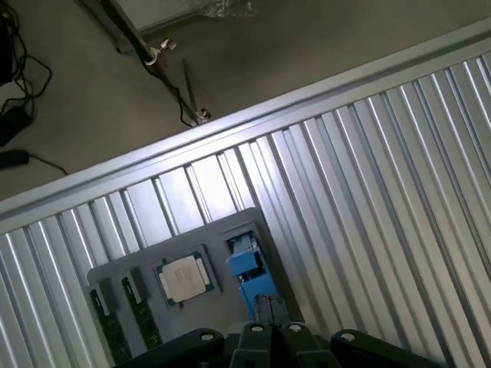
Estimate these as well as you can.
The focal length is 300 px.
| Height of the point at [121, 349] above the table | 0.020m |
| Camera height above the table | 0.343m |
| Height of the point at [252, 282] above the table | 0.161m |
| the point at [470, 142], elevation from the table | 0.000m |
